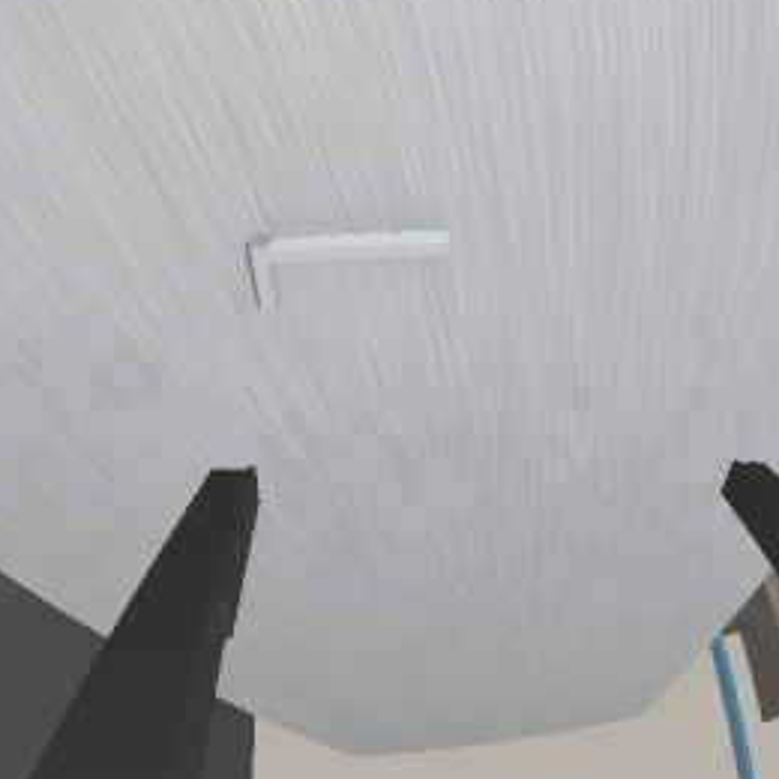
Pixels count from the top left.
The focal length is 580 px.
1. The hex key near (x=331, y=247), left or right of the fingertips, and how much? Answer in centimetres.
left 3.7
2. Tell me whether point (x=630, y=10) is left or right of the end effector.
right
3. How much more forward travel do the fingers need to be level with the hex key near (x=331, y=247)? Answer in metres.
0.076
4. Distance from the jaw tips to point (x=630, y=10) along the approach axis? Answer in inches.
2.4
